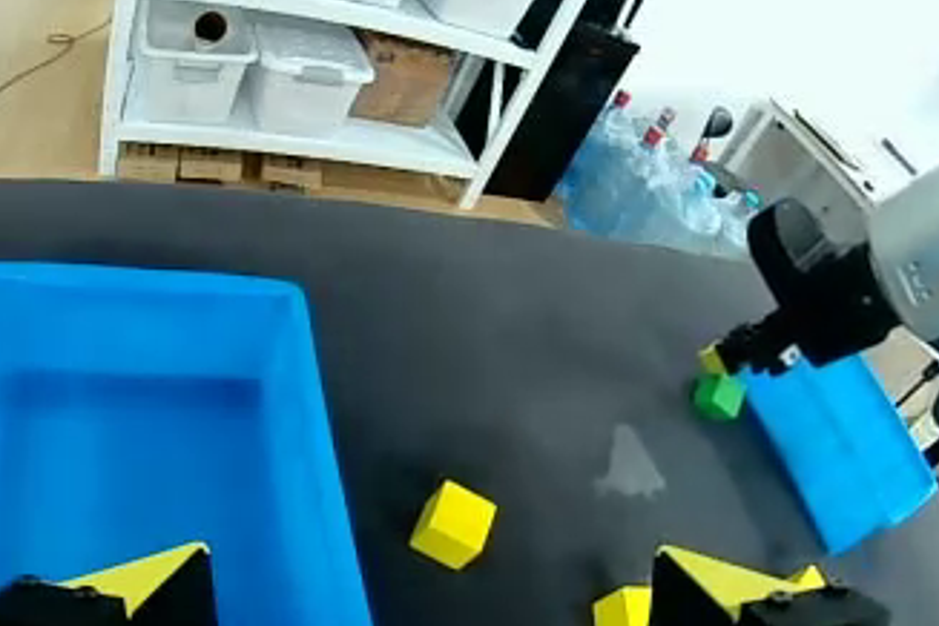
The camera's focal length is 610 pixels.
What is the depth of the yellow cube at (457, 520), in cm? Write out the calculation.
Real size ≈ 4.0 cm
Endpoints: (437, 561), (472, 491)
Size in pixels = sqrt((472 - 437)^2 + (561 - 491)^2) = 78 px
Distance = focal length * real size / size in pixels = 610 * 4.0 / 78 = 31.3 cm
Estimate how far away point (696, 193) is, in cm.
173.2
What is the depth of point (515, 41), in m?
1.56
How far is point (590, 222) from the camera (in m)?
1.99
